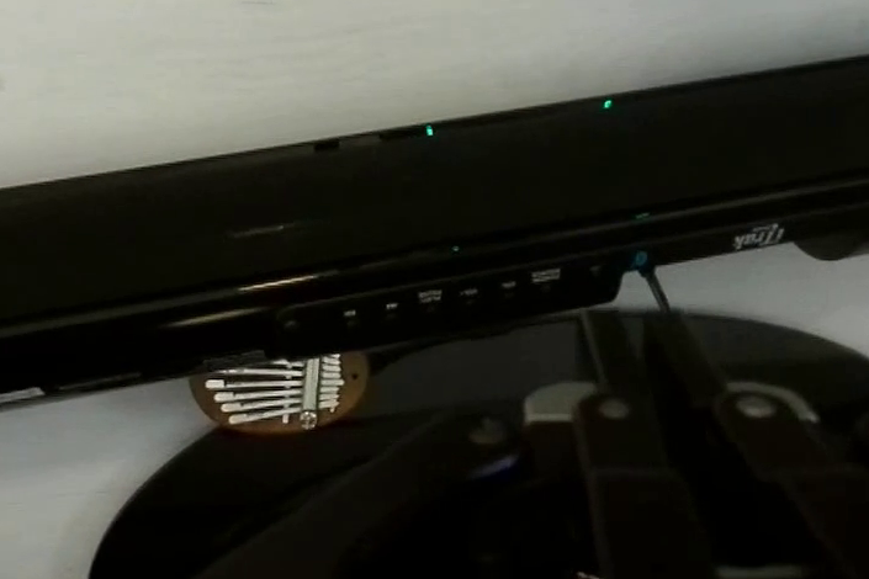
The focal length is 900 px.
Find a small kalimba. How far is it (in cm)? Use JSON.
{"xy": [286, 394], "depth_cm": 34.9}
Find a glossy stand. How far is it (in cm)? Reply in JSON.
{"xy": [791, 355], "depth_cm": 40.9}
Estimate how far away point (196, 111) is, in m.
0.34
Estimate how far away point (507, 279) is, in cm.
29.0
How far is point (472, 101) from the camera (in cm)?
35.8
